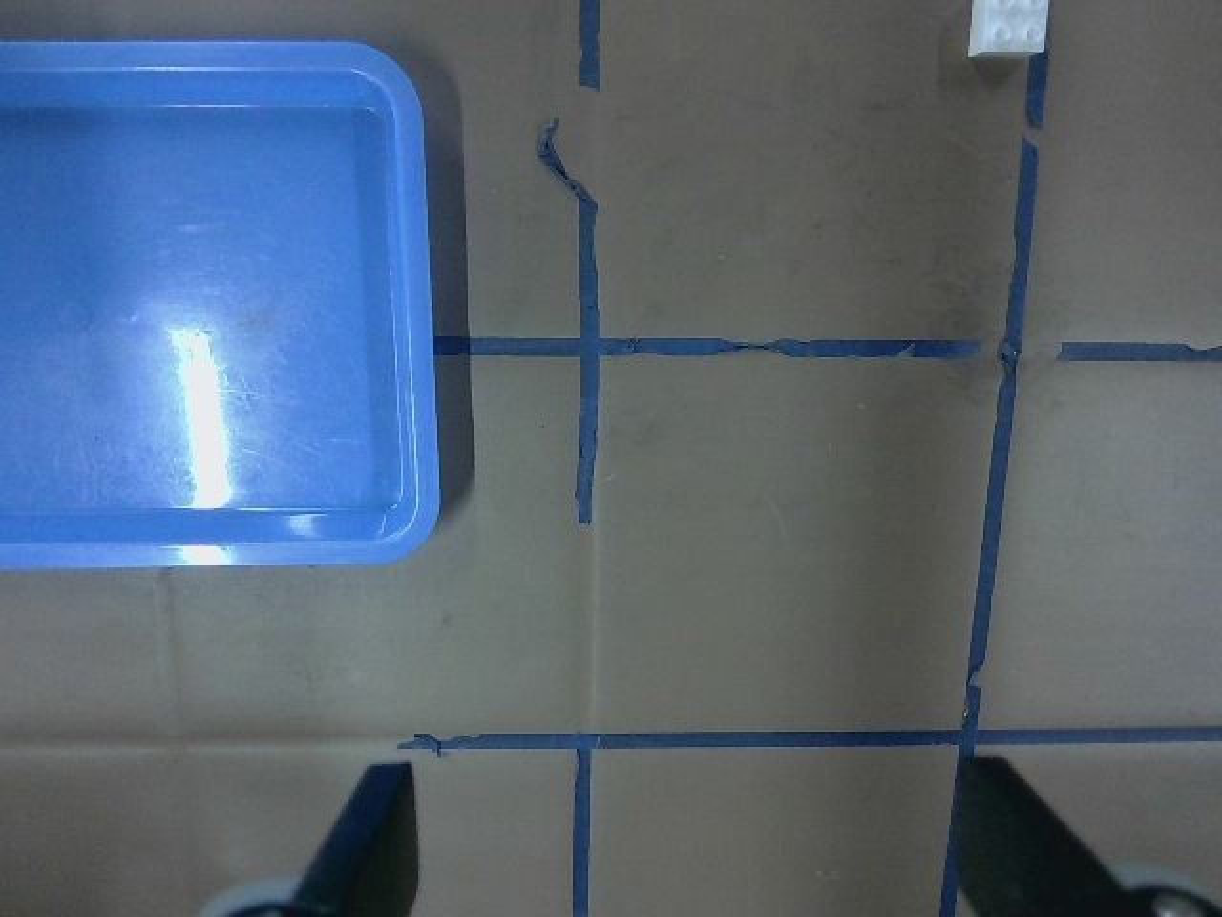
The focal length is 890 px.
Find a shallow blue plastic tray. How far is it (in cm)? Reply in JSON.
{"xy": [218, 325], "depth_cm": 48.3}
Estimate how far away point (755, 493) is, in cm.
51.3
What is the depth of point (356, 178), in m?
0.47
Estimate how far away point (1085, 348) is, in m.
0.50
